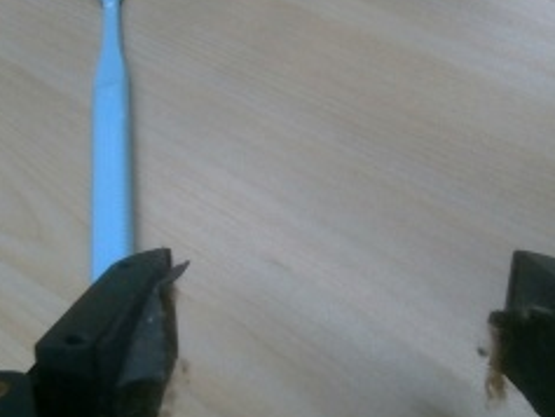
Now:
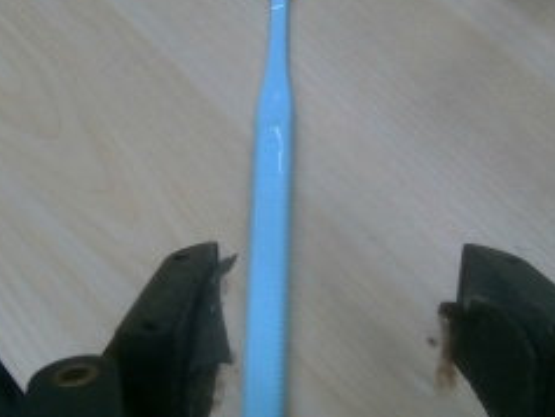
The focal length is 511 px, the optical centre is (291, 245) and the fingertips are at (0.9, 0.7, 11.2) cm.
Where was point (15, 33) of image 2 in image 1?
out of view
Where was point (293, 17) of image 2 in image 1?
[126, 17]
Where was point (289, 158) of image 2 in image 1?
[123, 111]
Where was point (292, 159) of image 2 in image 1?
[127, 113]
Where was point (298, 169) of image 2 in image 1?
[134, 122]
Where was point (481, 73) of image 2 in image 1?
[287, 26]
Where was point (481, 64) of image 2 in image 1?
[288, 20]
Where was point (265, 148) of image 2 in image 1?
[100, 105]
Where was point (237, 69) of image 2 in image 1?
[77, 58]
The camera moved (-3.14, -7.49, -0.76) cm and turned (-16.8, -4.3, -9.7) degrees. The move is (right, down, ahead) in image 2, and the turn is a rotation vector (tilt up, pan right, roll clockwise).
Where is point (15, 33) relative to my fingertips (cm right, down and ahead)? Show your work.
Match in image 1: out of view, so can't triangulate
Depth by eye ≈ 19.2 cm
Right of the camera = (x − centre x) × depth / focal length = (15 − 291) × 19.2 / 511 = -10.4 cm
Down from the camera = (y − centre y) × depth / focal length = (33 − 245) × 19.2 / 511 = -8.0 cm
Offset = (right, down, depth) − fingertips = (-10.4, -8.0, 19.2) − (0.9, 0.7, 11.2) = (-11.3, -8.7, 8.0) cm
Between the fingers? no
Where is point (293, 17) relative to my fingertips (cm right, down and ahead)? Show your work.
Match in image 1: (126, 17)
Lens distortion: small
With the camera's turn undone = (126, 17) rotated by (16.8, 4.3, 9.7) degrees = (200, -217)
Shift in y = -217 − 17 = -234 px
Pixels from centre = -217 − 245 = -462 px
Depth = (focal length × move down − pixels from centre × move ahead) / shift = (511 × (-7.49) − (-462) × (-0.76)) / (-234) = (-3827.39 − 351.12) / (-234) = -4178.51 / (-234) = 17.9 cm
Right of the camera = (x − centre x) × depth / focal length = (293 − 291) × 17.9 / 511 = 0.1 cm
Down from the camera = (y − centre y) × depth / focal length = (17 − 245) × 17.9 / 511 = -8.0 cm
Offset = (right, down, depth) − fingertips = (0.1, -8.0, 17.9) − (0.9, 0.7, 11.2) = (-0.8, -8.7, 6.7) cm
Between the fingers? no
